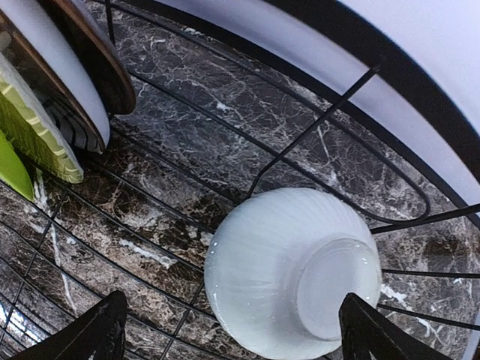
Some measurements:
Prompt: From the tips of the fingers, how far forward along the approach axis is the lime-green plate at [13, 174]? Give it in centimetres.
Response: 2.8 cm.

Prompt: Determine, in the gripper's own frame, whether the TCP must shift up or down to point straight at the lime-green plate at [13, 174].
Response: Up.

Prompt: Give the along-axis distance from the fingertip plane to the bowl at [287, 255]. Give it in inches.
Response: 1.2 in.

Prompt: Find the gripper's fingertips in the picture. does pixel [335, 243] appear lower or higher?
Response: Higher.

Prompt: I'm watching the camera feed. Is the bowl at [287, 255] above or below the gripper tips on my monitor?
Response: Above.

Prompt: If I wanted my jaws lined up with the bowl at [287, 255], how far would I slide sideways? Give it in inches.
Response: Right 1.0 in.

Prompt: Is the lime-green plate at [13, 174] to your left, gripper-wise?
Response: Yep.

